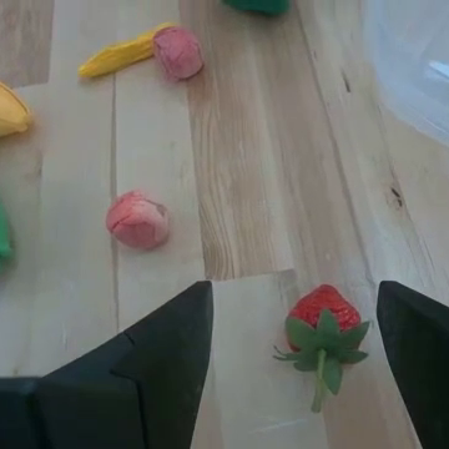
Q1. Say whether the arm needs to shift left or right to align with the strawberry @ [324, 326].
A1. From what I can see, right.

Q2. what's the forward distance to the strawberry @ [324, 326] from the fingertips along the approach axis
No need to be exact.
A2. The strawberry @ [324, 326]: 4 centimetres.

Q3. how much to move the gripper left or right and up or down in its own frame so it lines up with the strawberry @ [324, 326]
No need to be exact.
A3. Move 2 centimetres to the right and 4 centimetres down.

